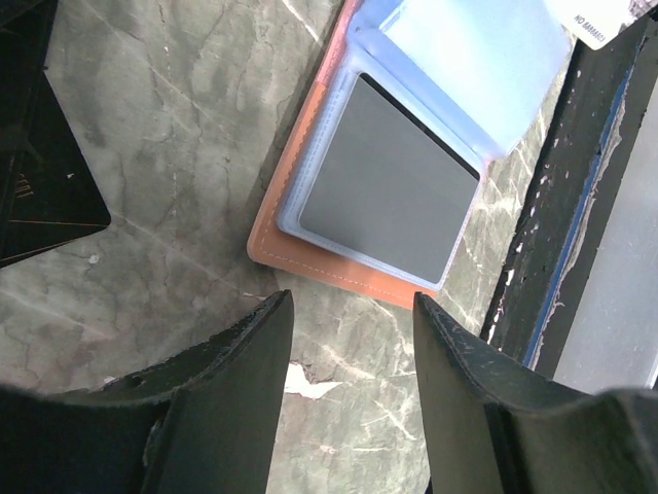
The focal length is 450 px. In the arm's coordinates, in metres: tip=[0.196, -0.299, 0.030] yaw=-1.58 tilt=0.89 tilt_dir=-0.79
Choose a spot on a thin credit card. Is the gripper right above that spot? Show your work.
Thin credit card: pixel (61, 210)
Going straight down, the gripper lands at: (324, 287)
Error right in the picture ≈ -0.074 m
Error up in the picture ≈ 0.037 m
Picture right, in the arm's axes = (cos(yaw), sin(yaw)) = (cos(-1.58), sin(-1.58)) = (-0.009, -1.000)
Picture up, in the arm's axes = (-sin(yaw), cos(yaw)) = (1.000, -0.009)
Move = error right × picture right + error up × picture up = -0.074 × (-0.009, -1.000) + 0.037 × (1.000, -0.009) = (0.038, 0.074) m
Goal = tip + move = (0.196, -0.299) + (0.038, 0.074) = (0.234, -0.225) m
Distance to move = √(0.038² + 0.074²) = 0.083 m
Lined up (within 0.02 m)? 0.083 ≥ 0.02, so no
